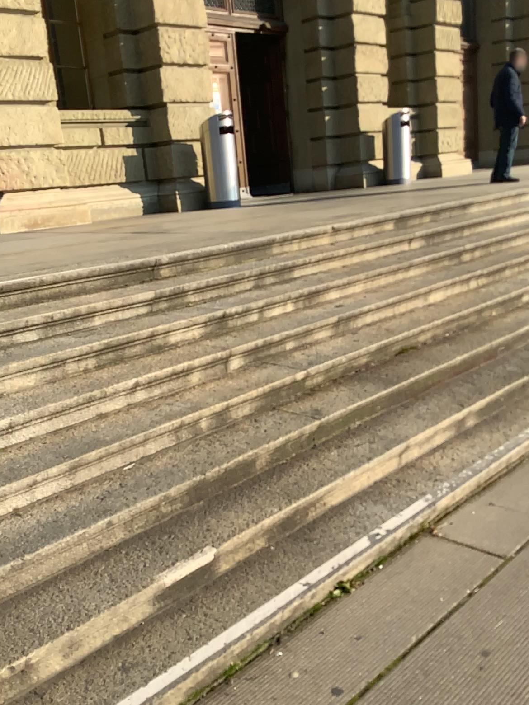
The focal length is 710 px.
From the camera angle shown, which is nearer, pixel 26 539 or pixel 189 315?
pixel 26 539

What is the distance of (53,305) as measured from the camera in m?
3.96

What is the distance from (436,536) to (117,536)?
1.34 meters

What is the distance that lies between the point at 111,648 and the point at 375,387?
2115 millimetres

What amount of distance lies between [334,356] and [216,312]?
0.78m

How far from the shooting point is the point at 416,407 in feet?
12.7

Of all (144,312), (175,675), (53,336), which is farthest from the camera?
(144,312)

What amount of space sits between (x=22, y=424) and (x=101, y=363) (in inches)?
23.8

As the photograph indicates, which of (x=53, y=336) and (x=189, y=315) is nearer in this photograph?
(x=53, y=336)

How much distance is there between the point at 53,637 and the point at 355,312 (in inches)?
122

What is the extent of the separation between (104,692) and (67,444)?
1.15 meters

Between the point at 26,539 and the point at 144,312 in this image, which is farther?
the point at 144,312

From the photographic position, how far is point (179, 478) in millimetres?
2985

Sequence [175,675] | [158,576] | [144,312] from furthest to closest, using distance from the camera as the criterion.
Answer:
[144,312] > [158,576] > [175,675]

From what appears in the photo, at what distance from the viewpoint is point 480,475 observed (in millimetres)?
3378

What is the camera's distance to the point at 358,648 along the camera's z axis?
239 cm

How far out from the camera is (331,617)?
101 inches

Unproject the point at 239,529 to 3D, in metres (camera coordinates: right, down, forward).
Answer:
(-0.10, 0.69, 2.79)

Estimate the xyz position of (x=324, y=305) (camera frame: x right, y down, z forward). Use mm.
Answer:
(405, -314, 4798)

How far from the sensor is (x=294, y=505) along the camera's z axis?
297 centimetres

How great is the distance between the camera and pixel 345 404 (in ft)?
12.2

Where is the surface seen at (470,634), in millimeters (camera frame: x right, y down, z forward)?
(693, 949, 2414)

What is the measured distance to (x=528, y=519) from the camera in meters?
3.15
